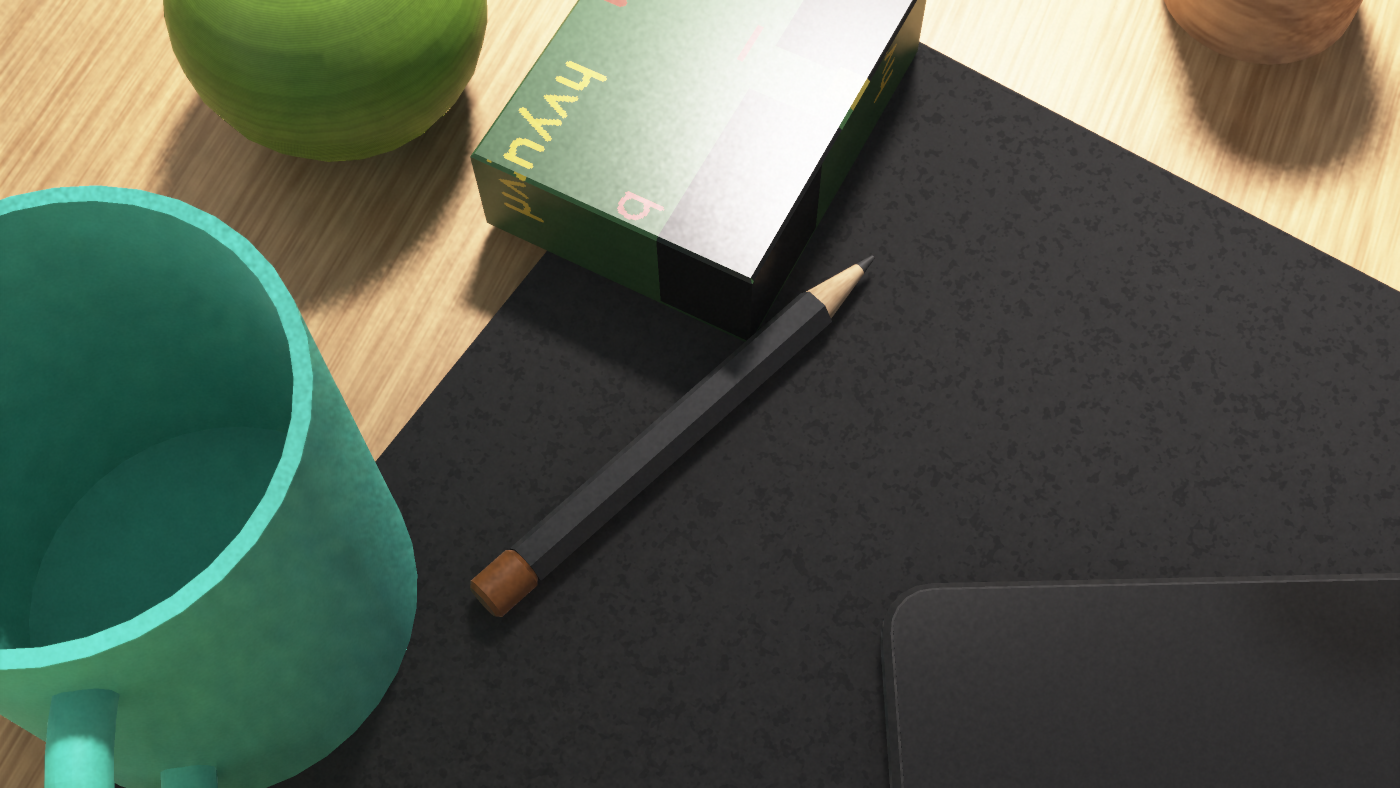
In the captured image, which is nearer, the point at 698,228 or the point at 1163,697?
the point at 1163,697

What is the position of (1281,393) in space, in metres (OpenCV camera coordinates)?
(0.127, 0.000, 0.356)

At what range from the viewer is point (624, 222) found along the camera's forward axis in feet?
1.125

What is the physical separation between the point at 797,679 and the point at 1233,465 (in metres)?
0.105

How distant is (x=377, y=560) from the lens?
0.302 m

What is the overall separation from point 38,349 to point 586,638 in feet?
0.392

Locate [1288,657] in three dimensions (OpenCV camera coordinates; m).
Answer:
(0.116, 0.052, 0.323)

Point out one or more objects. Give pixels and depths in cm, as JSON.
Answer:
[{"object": "pencil", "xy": [660, 444], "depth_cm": 34.3}]

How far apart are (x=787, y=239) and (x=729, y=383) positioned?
0.109 ft

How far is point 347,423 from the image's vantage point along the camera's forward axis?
11.13 inches

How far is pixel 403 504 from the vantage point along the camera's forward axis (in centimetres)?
34.8

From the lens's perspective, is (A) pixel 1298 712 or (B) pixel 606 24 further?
(B) pixel 606 24

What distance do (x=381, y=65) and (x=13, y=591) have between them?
0.427 feet

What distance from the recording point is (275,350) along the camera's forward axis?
0.994 feet

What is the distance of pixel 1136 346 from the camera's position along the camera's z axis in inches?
14.23

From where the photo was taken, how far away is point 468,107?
15.50 inches

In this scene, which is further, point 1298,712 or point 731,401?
point 731,401

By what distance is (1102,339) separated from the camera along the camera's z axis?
36.2 centimetres
